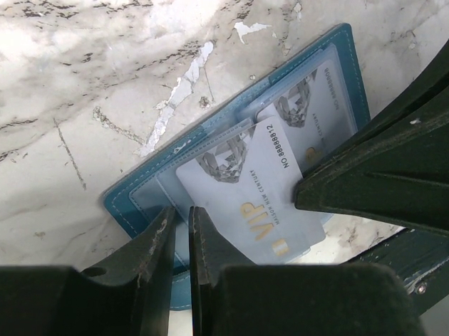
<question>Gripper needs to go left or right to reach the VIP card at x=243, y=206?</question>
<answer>right</answer>
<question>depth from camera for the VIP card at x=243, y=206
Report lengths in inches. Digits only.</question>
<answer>6.2</answer>
